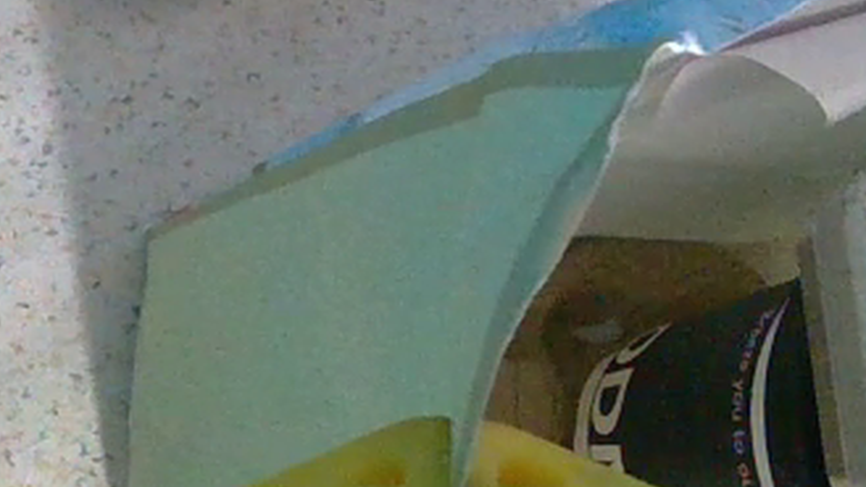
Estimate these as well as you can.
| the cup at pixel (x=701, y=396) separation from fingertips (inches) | 6.1 |
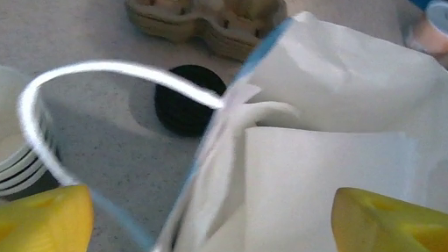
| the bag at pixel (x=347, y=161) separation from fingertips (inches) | 6.3 |
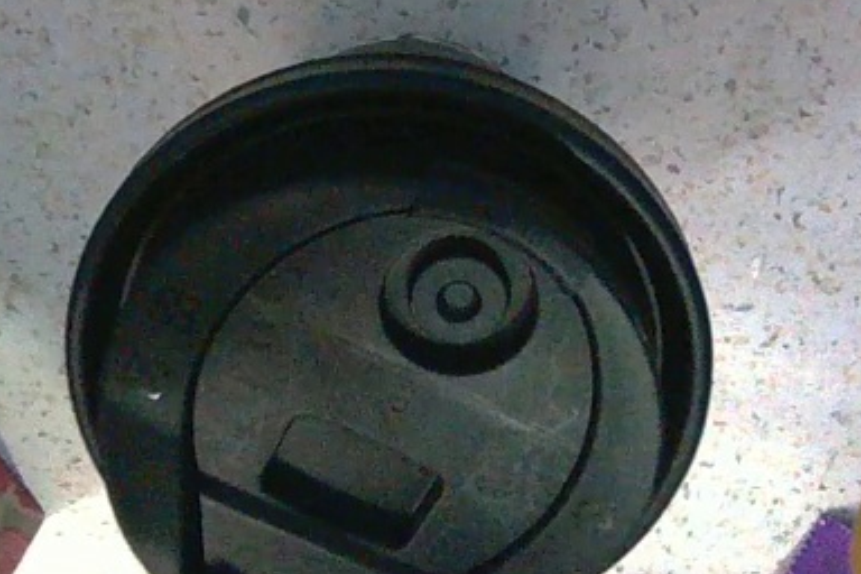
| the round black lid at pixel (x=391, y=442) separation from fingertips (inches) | 0.7 |
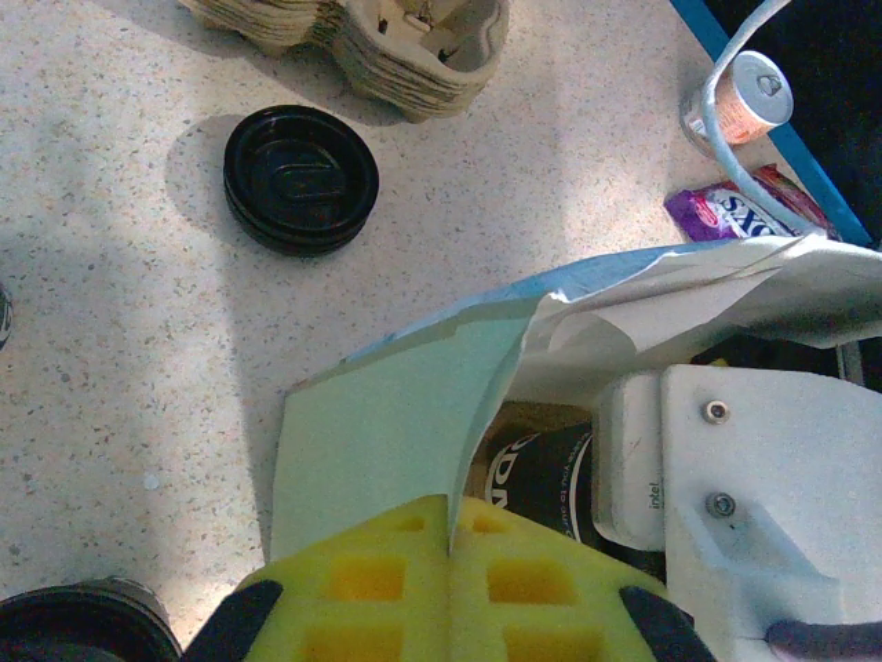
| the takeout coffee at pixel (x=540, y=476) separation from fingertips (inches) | 7.1 |
